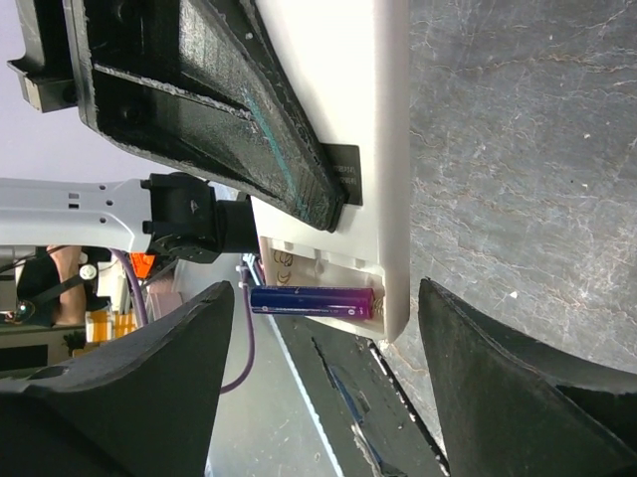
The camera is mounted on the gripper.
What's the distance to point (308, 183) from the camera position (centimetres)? 11.8 cm
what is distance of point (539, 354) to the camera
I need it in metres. 0.081 m
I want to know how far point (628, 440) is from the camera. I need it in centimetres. 4.9 cm
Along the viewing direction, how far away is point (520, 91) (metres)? 0.255 m
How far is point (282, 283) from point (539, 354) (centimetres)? 9.6 cm
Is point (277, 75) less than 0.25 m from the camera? yep
